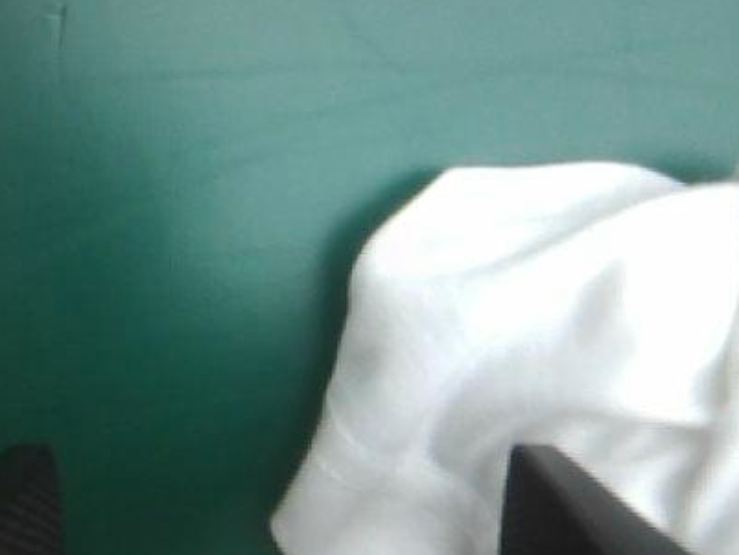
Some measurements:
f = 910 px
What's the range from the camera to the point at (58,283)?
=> about 14.3 cm
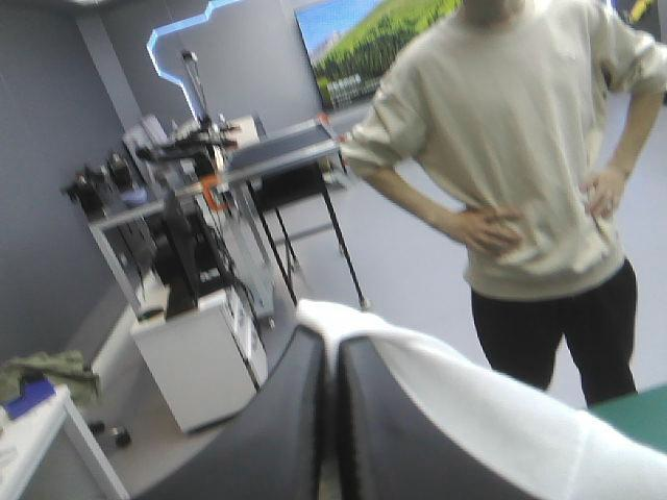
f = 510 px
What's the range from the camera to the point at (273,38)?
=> about 442.9 cm
